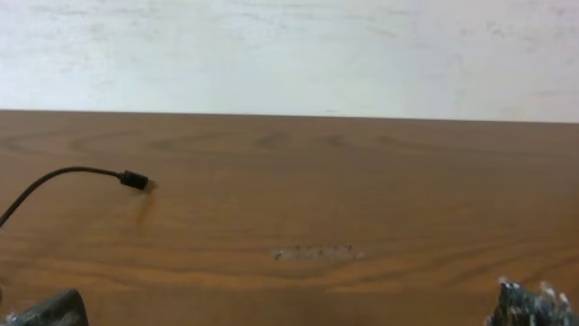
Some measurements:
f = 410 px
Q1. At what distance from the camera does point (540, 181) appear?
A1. about 481mm

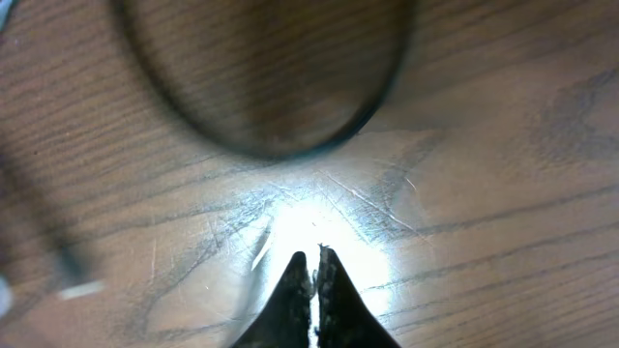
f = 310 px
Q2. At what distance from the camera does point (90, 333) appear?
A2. about 165mm

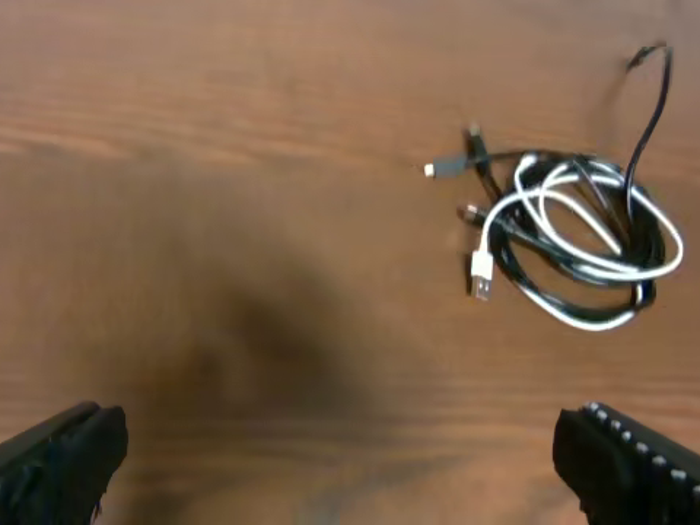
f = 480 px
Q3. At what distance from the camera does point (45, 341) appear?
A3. about 216mm

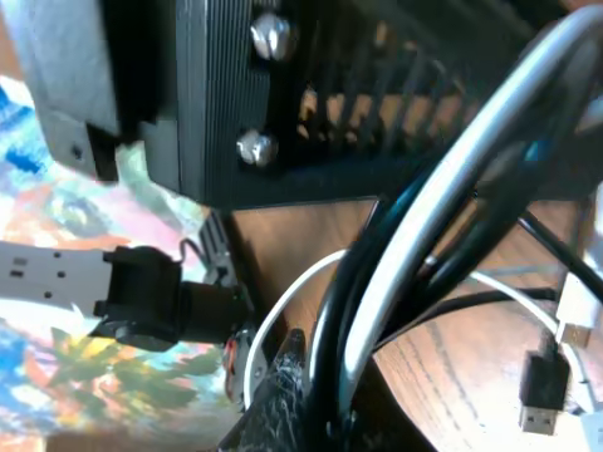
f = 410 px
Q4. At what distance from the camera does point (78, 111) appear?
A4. about 70mm

